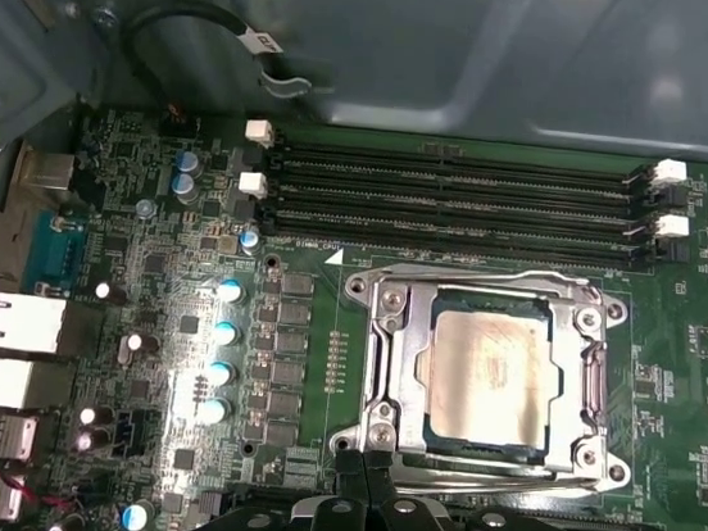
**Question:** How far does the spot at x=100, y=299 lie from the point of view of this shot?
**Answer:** 17.0 cm

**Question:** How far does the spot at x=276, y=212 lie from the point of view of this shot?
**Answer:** 18.0 cm

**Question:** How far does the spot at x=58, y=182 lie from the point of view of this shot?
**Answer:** 16.3 cm

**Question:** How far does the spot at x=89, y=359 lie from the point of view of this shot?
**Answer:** 17.4 cm

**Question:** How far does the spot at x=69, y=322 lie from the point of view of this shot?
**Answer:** 15.4 cm

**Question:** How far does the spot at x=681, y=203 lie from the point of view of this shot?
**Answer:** 18.0 cm

